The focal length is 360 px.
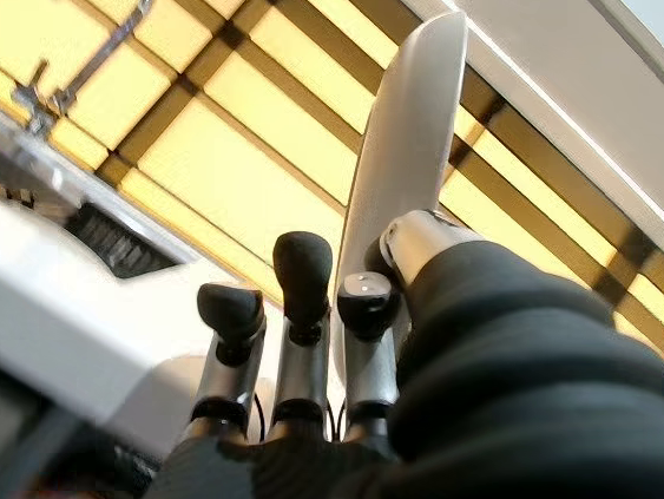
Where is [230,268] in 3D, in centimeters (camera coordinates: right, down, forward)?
(-22.0, 4.1, 79.1)

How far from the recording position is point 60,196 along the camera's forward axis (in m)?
0.607

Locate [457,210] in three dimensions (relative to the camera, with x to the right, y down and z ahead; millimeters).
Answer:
(294, -91, 847)

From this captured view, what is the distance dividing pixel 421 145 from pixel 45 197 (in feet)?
2.202

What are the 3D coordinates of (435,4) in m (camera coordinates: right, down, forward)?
(0.218, -0.516, 0.764)

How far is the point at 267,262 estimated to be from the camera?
0.803 metres

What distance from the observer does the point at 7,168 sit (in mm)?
593

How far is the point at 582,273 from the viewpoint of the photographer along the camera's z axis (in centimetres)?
91.5

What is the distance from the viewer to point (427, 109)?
15.2 centimetres

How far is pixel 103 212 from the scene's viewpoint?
633 millimetres

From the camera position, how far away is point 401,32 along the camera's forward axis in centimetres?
84.6

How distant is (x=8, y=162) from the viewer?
59.7 centimetres

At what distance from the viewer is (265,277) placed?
804 mm

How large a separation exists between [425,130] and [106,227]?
25.08 inches
